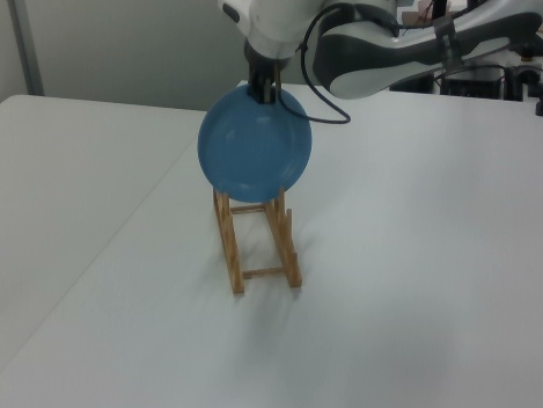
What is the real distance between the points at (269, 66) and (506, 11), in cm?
34.2
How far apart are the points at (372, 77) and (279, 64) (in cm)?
20.1
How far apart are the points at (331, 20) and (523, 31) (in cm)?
22.1
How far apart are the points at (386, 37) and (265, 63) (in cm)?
21.3
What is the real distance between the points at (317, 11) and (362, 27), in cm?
7.1
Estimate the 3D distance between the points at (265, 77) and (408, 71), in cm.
25.9
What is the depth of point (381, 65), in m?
0.85
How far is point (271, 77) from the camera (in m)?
1.06
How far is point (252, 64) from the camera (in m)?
1.04
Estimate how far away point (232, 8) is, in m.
0.97
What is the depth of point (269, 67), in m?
1.03
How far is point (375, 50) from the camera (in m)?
0.85
